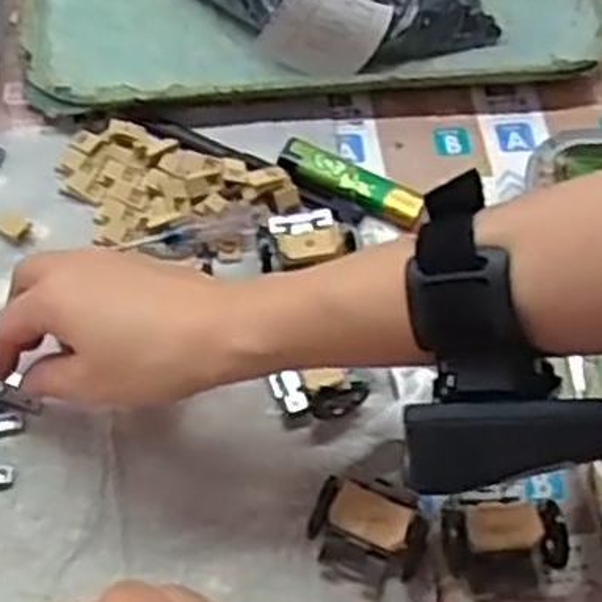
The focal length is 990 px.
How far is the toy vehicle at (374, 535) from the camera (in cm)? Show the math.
Opposite edges: (311, 512), (422, 559)
Physical size ≈ 5.0 cm
Size in pixels = √((422 - 311)² + (559 - 512)²) = 121 px
Depth = focal length × physical size / size in pixels = 990 × 5.0 / 121 = 40.9 cm
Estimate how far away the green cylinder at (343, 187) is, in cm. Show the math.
Opposite edges: (280, 151), (421, 215)
Physical size ≈ 8.1 cm
Size in pixels = √((421 - 280)² + (215 - 151)²) = 155 px
Depth = focal length × physical size / size in pixels = 990 × 8.1 / 155 = 51.7 cm
